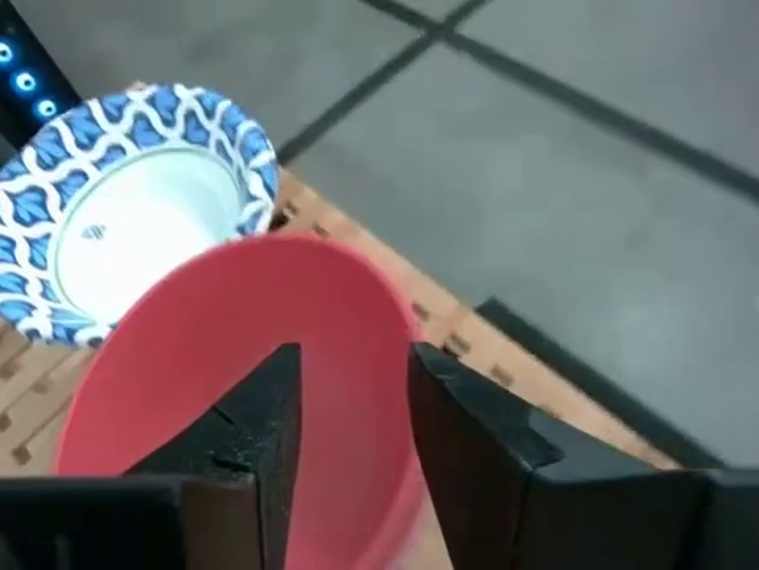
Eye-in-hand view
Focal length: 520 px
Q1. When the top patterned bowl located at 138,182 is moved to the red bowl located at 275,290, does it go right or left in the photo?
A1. right

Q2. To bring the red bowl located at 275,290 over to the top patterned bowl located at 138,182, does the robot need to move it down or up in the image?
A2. up

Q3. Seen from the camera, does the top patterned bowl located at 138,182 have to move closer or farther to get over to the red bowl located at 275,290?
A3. closer

